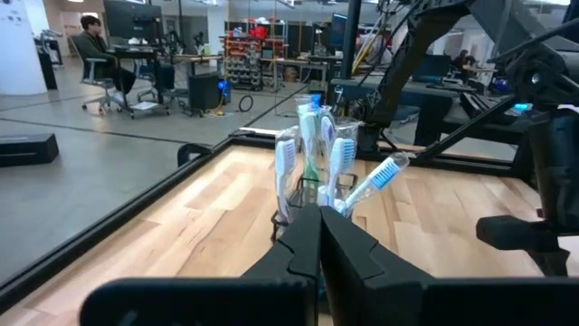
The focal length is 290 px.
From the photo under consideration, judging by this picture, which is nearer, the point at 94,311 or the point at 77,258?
the point at 94,311

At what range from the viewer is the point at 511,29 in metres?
0.36

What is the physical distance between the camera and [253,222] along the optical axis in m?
0.48

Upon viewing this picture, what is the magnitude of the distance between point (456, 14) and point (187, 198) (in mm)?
540

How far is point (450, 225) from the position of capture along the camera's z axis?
0.50 metres

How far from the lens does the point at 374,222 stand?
1.635 ft

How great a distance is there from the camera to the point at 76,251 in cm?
37.0

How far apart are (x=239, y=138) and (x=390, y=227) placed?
49.3 centimetres

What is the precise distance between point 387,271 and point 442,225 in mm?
509

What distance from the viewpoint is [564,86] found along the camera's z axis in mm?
299

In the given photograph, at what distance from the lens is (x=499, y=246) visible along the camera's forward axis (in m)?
0.34

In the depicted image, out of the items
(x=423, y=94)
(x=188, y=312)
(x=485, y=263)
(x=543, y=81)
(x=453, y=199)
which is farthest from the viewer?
(x=423, y=94)

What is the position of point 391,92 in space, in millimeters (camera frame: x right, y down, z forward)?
(220, -162, 647)

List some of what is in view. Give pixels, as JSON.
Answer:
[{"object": "toothbrushing station", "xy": [312, 194]}]

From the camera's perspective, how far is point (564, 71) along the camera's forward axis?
0.30 m

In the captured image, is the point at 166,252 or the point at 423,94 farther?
the point at 423,94

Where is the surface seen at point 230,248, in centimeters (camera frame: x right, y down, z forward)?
(-8.8, 11.7, 41.6)

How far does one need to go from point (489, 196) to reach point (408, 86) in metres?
0.62
